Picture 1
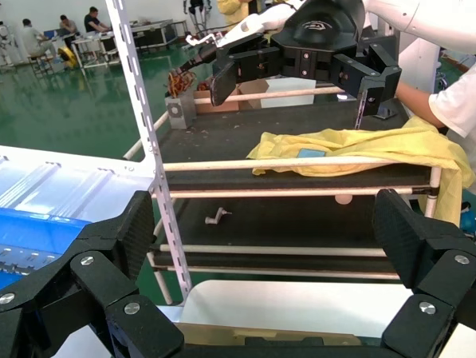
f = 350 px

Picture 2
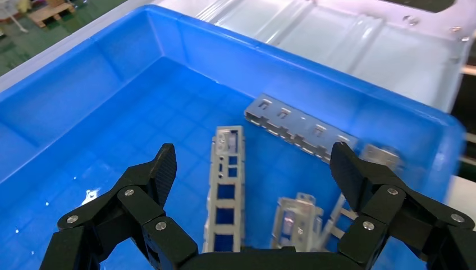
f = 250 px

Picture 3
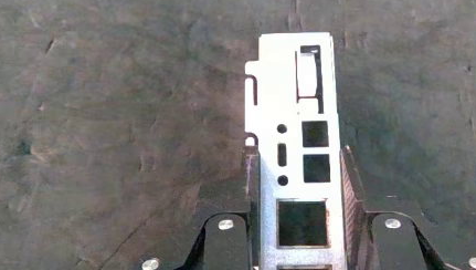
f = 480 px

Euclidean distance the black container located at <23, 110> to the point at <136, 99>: 3.7 cm.
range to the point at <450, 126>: 21.9 cm.
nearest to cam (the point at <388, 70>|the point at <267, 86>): The point at <267, 86>.
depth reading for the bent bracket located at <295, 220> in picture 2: 20.3 cm.
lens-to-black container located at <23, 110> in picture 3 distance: 16.4 cm.
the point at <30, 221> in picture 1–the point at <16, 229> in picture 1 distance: 3.2 cm.
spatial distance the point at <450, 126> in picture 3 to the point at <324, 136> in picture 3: 9.3 cm.
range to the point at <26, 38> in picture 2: 207.7 cm.
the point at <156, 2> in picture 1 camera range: 562.1 cm.
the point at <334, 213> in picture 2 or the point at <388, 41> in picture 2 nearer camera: The point at <334, 213> in picture 2.
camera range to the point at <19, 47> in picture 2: 201.3 cm.
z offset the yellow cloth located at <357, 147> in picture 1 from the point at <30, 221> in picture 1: 69.3 cm.
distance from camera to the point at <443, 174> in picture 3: 21.0 cm.
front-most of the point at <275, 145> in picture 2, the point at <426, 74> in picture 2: The point at <275, 145> in picture 2.
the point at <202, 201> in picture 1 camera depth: 170.8 cm.
